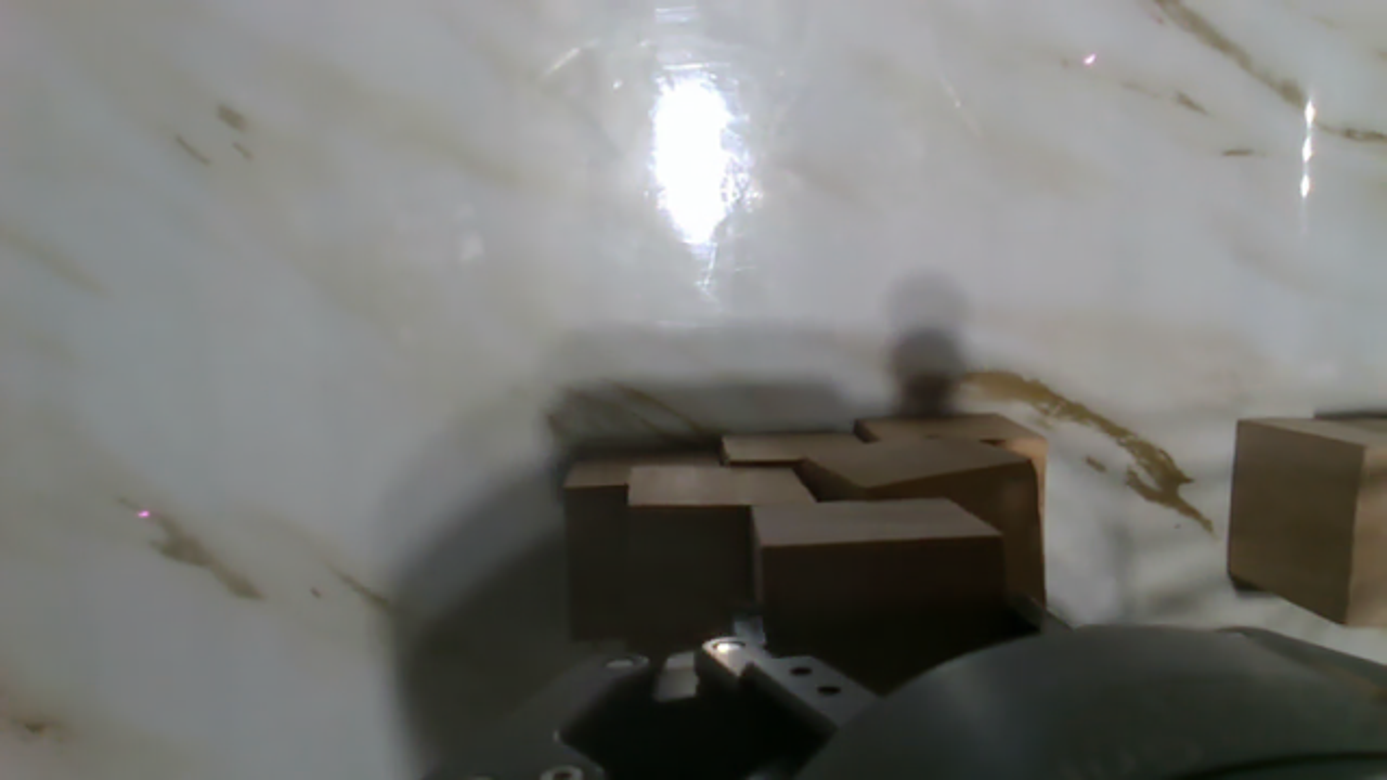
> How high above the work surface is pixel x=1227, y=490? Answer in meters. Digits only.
0.000
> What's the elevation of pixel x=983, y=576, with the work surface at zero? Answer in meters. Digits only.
0.168
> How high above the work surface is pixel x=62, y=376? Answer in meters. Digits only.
0.000
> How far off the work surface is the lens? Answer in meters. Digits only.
0.338
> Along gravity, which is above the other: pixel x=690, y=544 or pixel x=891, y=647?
pixel x=891, y=647
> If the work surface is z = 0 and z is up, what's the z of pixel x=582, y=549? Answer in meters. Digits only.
0.053
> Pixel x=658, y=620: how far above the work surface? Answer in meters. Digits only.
0.111
